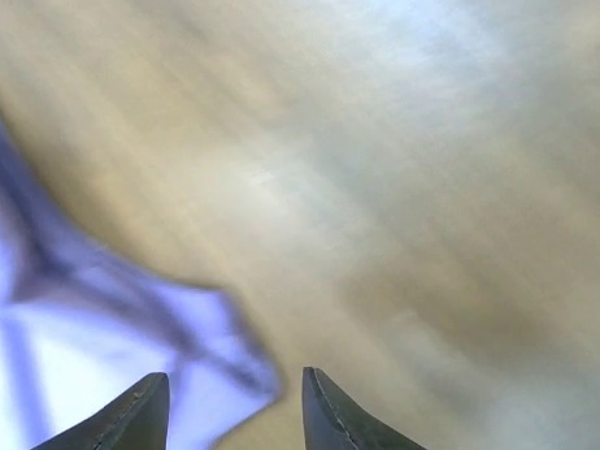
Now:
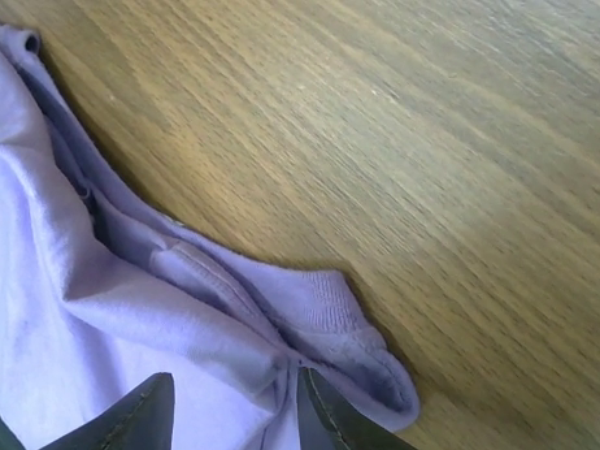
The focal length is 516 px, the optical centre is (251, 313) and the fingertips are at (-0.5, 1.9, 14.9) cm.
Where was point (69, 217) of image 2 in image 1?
[12, 237]
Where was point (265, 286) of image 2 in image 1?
[170, 299]
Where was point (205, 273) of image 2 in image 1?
[124, 287]
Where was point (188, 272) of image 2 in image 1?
[110, 285]
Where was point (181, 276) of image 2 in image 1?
[103, 288]
